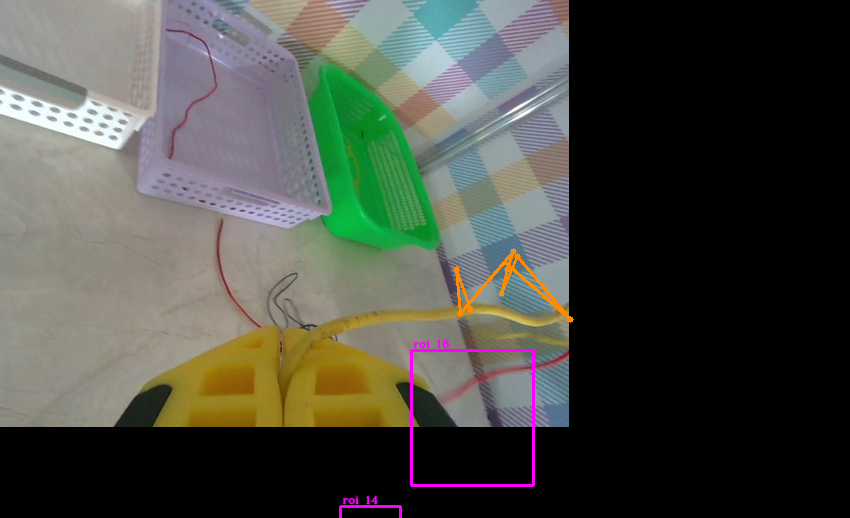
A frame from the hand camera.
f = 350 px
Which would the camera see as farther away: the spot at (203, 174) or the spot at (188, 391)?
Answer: Looks like the spot at (203, 174).
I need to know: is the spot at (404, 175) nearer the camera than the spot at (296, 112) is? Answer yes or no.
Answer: No
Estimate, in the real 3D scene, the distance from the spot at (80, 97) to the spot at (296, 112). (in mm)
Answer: It comes to 354 millimeters.
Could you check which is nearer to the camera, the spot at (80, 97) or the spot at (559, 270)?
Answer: Should be the spot at (80, 97).
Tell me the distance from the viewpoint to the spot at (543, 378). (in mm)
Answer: Estimated at 705 millimeters.
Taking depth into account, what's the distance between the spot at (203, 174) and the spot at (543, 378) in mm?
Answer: Close to 799 millimeters.
